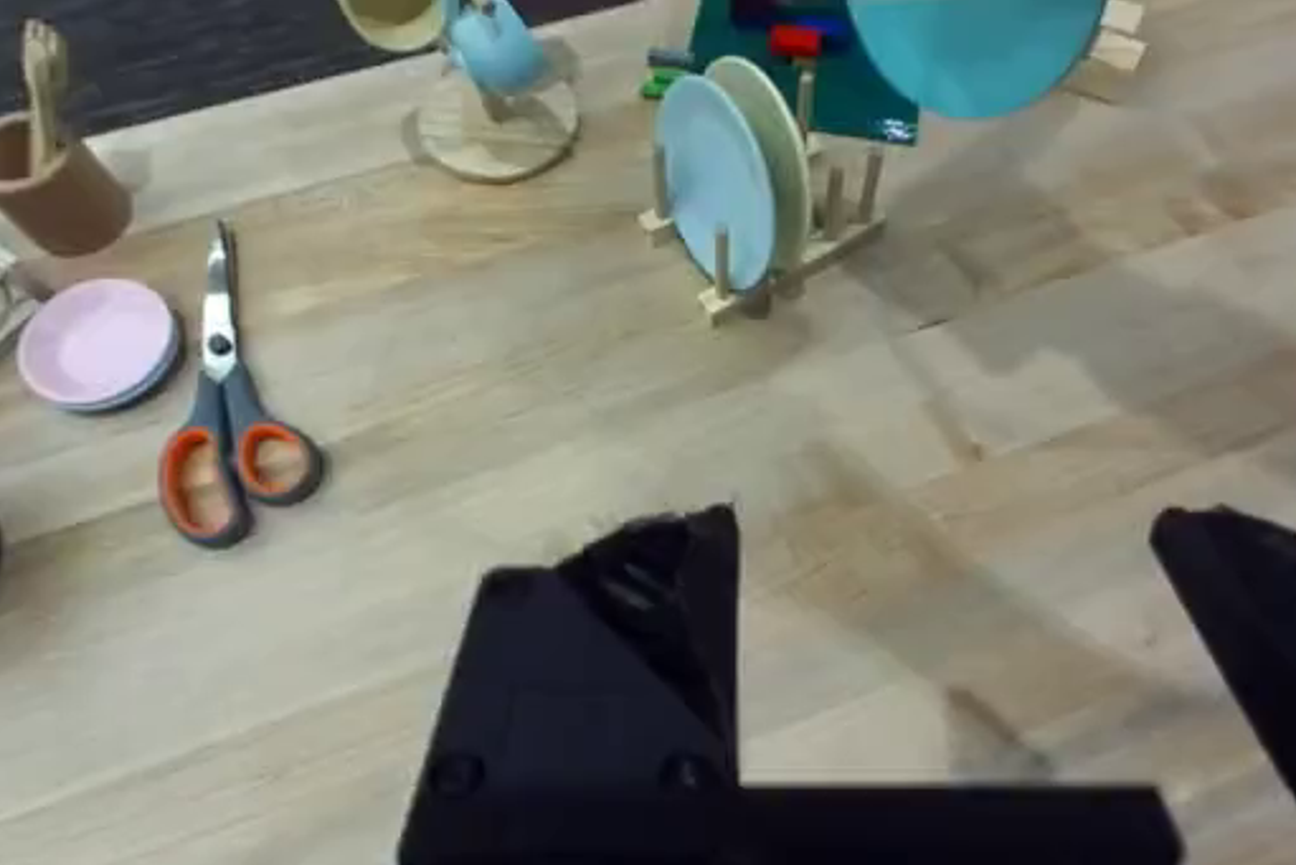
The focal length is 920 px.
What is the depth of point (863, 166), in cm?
59.3
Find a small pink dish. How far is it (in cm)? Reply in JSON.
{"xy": [102, 338], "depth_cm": 51.3}
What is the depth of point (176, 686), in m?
0.45
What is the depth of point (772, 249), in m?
0.47
